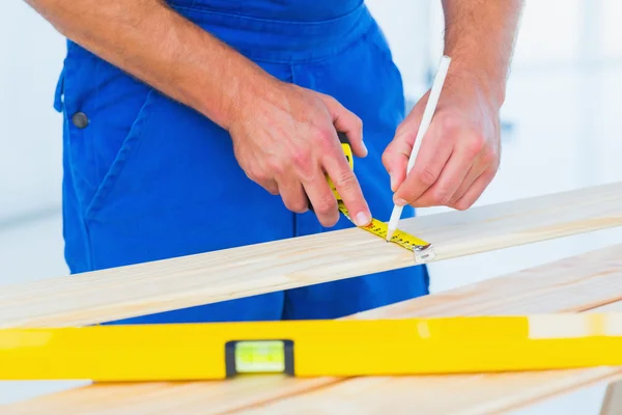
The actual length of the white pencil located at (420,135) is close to 16.5 centimetres.
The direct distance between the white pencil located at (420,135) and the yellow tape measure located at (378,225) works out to 10.8 centimetres.
